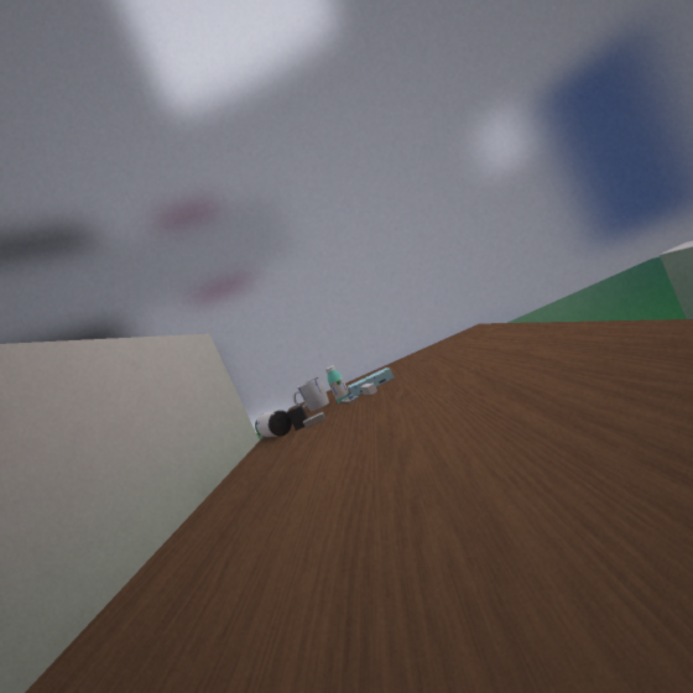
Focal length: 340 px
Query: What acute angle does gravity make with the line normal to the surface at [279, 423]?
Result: ~90°
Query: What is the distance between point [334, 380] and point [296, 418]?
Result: ~18.3 cm
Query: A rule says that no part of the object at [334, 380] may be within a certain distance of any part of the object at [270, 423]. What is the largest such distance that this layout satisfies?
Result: ~16.3 cm
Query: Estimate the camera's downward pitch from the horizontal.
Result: ~2°
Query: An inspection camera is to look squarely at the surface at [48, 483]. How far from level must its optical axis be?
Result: ~0°
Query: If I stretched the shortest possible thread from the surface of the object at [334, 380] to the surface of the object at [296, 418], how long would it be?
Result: ~13.4 cm
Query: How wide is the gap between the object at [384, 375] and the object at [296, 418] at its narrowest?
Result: ~16.2 cm
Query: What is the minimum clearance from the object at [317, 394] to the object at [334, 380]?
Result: ~6.2 cm
